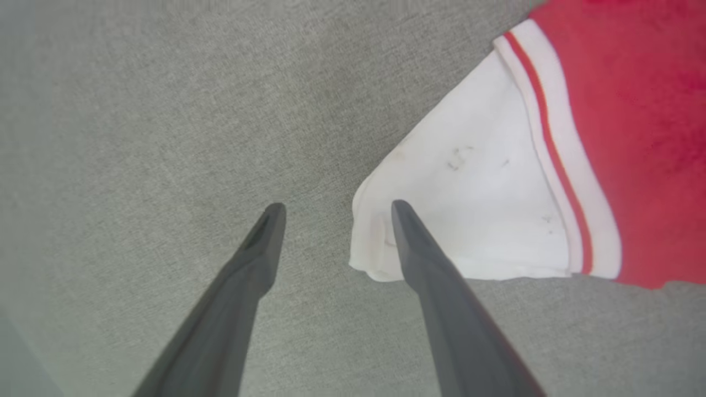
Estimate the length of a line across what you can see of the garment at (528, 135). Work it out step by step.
Actual span ≈ 12.7 cm
Endpoints: (528, 19), (528, 276)
Span in the image = 276 − 19 = 257 px
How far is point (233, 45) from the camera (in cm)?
14.1
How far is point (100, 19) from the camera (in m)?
0.151
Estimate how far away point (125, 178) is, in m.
0.158
